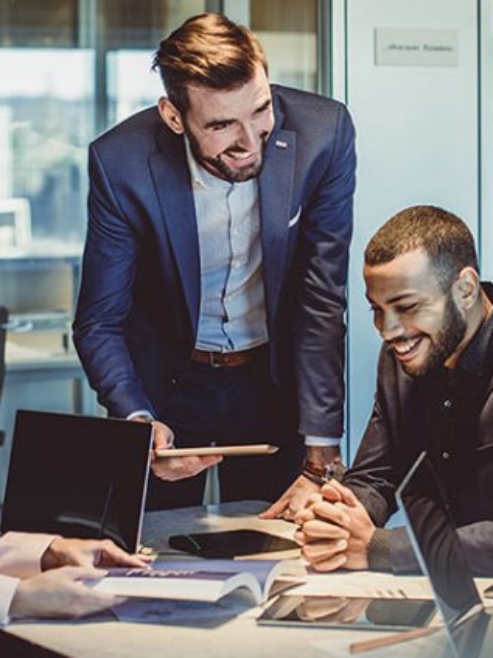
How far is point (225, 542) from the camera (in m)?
2.83
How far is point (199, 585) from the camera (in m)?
2.43
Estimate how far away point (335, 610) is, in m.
2.35
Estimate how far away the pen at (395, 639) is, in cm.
220.5
